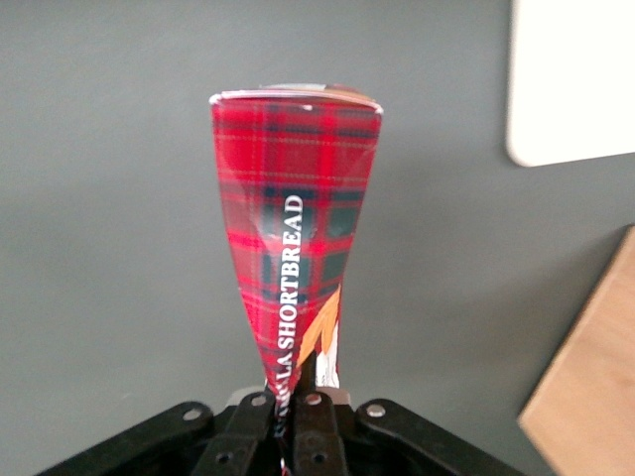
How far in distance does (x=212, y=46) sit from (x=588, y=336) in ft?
2.023

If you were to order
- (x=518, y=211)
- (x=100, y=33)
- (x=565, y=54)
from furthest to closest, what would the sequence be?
(x=518, y=211) > (x=565, y=54) > (x=100, y=33)

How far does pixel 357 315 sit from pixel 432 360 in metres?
0.143

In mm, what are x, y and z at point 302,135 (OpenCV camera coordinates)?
(-4, -26, 93)

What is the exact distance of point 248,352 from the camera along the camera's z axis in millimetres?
534

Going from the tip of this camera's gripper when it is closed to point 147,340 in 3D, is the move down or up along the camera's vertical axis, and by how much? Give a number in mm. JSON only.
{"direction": "down", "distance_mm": 78}

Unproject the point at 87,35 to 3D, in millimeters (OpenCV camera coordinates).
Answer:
(-232, -208, 382)

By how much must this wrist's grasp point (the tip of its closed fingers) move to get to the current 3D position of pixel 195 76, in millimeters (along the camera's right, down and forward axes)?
(-119, -228, 242)

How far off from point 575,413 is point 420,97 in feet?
1.569

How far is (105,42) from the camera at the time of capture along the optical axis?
385 millimetres

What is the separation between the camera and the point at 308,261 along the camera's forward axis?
4.16 inches

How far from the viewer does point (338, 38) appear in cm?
40.7

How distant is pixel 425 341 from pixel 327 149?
20.18 inches

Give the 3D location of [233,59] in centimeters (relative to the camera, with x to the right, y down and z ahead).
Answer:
(-9.1, -19.3, 40.3)

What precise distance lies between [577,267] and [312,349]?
1.812 feet

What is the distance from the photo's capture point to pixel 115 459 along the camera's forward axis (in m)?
0.090

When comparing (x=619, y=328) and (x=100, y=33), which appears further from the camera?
(x=619, y=328)

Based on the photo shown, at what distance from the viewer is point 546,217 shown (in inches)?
19.87

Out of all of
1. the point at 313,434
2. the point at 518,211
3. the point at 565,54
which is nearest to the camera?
the point at 313,434

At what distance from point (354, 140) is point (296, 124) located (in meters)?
0.015

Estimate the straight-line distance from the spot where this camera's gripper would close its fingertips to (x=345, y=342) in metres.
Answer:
0.393

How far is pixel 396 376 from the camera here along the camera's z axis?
0.575m

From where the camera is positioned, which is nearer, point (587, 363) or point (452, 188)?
point (452, 188)

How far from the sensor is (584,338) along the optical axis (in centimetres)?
54.9

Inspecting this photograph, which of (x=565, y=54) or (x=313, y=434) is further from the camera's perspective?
(x=565, y=54)

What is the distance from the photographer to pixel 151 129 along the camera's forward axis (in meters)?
0.419

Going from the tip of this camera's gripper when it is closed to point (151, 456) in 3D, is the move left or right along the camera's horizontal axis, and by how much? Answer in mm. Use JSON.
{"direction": "left", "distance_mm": 29}
